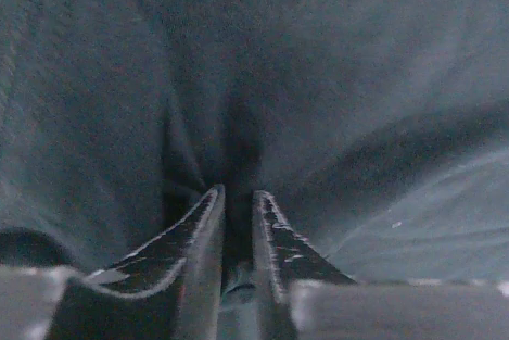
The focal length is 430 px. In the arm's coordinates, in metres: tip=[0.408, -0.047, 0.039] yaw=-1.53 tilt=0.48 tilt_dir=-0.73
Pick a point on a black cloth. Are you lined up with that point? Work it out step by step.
Black cloth: at (377, 55)
Where the gripper would land: (227, 175)
Error right in the image ≈ 0.059 m
Error up in the image ≈ 0.042 m
Image right, in the arm's axes = (cos(yaw), sin(yaw)) = (cos(-1.53), sin(-1.53)) = (0.041, -0.999)
Image up, in the arm's axes = (-sin(yaw), cos(yaw)) = (0.999, 0.041)
Move = error right * image right + error up * image up = 0.059 * (0.041, -0.999) + 0.042 * (0.999, 0.041) = (0.044, -0.057) m
Goal = tip + move = (0.408, -0.047) + (0.044, -0.057) = (0.452, -0.104) m
Distance to move = sqrt(0.044^2 + (-0.057)^2) = 0.072 m
Lined up (within 0.02 m)? 0.072 >= 0.02, so no
